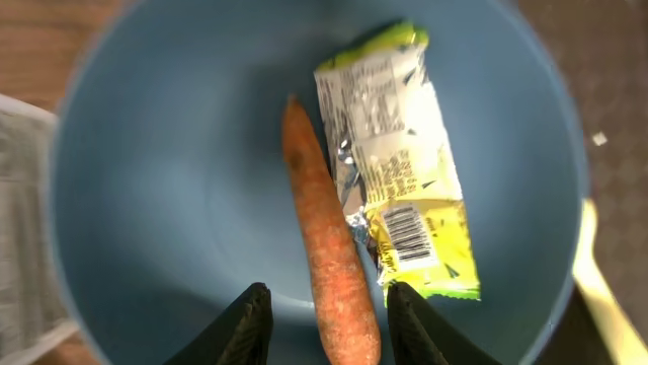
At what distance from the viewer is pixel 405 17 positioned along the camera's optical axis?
0.483 ft

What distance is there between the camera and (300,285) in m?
0.167

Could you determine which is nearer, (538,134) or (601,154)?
(538,134)

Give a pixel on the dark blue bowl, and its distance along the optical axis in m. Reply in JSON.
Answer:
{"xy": [162, 203], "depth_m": 0.151}

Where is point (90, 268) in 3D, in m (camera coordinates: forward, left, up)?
(0.122, 0.089, -0.032)

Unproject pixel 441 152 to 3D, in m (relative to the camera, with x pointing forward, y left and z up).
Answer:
(0.148, -0.052, 0.014)

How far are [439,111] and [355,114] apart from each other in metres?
0.038

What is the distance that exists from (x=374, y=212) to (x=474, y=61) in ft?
0.264

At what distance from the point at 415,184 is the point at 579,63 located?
0.123 m

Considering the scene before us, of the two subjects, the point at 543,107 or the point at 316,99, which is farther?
the point at 316,99

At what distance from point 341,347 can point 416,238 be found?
0.184ft

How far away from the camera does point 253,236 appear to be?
165mm

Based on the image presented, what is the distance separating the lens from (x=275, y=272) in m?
0.167

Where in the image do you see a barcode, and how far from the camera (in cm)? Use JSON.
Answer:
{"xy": [411, 233], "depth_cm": 14.7}

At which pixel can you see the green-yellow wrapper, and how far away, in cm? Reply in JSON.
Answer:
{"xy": [399, 161], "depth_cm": 15.1}

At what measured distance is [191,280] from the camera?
0.505ft

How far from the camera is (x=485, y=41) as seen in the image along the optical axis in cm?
13.8

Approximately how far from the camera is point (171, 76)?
0.142 meters

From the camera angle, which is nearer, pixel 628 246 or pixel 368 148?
pixel 368 148

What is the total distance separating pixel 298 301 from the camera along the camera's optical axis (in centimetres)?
16.7
